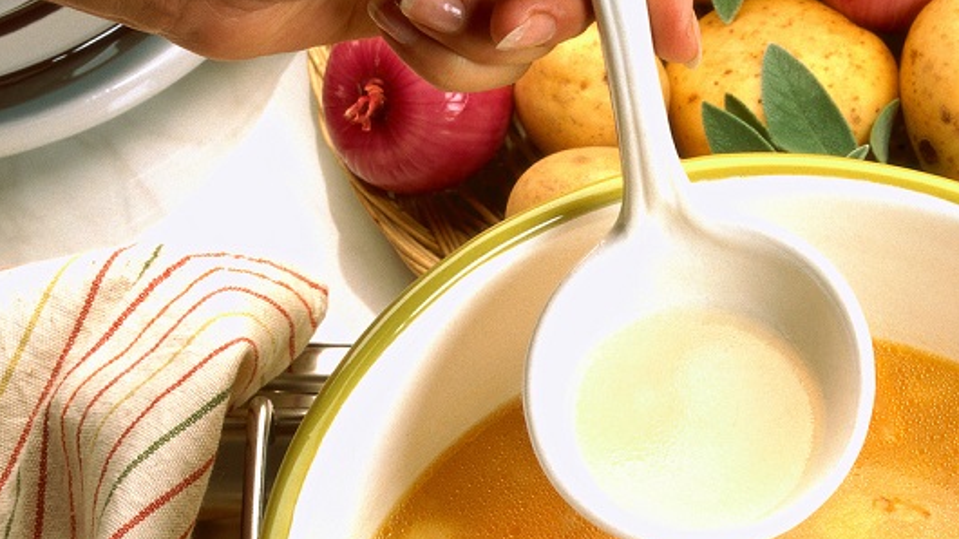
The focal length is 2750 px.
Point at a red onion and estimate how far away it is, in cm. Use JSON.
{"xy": [408, 122], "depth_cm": 77.1}
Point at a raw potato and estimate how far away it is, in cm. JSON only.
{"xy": [800, 38], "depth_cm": 77.3}
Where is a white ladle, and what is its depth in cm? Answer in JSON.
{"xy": [688, 306], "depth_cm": 66.7}
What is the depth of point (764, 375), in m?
0.673
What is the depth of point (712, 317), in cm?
67.0
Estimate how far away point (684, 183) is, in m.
0.633
